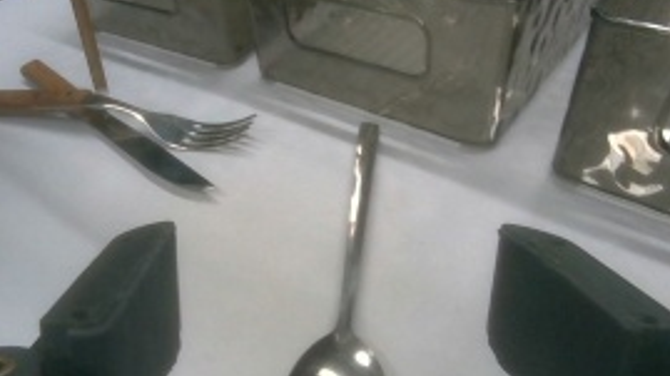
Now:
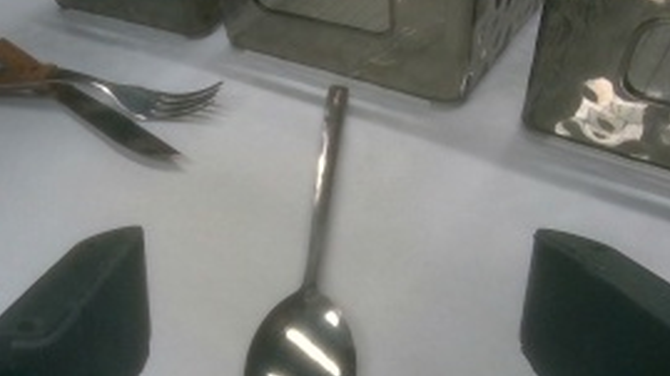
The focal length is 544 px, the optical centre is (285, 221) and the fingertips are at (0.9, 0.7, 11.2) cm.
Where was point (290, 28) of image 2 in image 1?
[321, 63]
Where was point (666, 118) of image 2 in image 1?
out of view
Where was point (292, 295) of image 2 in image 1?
[325, 336]
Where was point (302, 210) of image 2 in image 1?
[335, 249]
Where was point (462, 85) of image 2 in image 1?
[492, 129]
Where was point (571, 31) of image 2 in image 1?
[606, 85]
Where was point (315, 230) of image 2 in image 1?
[348, 271]
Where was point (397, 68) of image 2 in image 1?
[428, 109]
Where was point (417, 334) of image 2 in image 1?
out of view
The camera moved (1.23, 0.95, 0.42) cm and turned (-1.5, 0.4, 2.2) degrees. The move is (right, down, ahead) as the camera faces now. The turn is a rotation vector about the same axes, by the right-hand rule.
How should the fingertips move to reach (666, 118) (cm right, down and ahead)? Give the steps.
Match in image 1: out of view, so can't triangulate
Depth by eye ≈ 19.6 cm
Right of the camera ≈ 13.9 cm
Down from the camera ≈ -3.8 cm
From the fingertips = (right, down, depth) - fingertips = (13.9, -3.8, 19.6) - (0.9, 0.7, 11.2) = (13.0, -4.5, 8.4) cm
If I closed now, would that point be between the fingertips? no
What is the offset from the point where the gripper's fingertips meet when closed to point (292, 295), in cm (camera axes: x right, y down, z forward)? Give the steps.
Match in image 1: (325, 336)
Lens distortion: small
Corrected for the turn = (325, 336) rotated by (1.5, -0.4, -2.2) degrees = (325, 320)
Parallax in x = 325 - 292 = 33 px
Pixels from centre = 325 - 285 = 40 px
Depth = (focal length * move right - pixels from centre * move ahead) / parallax = (544 * 1.23 - 40 * 0.42) / 33 = (669.12 - 16.8) / 33 = 652.32 / 33 = 19.8 cm
Right of the camera = (x - centre x) * depth / focal length = (292 - 285) * 19.8 / 544 = 0.3 cm
Down from the camera = (y - centre y) * depth / focal length = (295 - 221) * 19.8 / 544 = 2.7 cm
From the fingertips = (right, down, depth) - fingertips = (0.3, 2.7, 19.8) - (0.9, 0.7, 11.2) = (-0.6, 2.0, 8.6) cm
If I closed now, would that point be between the fingertips? no
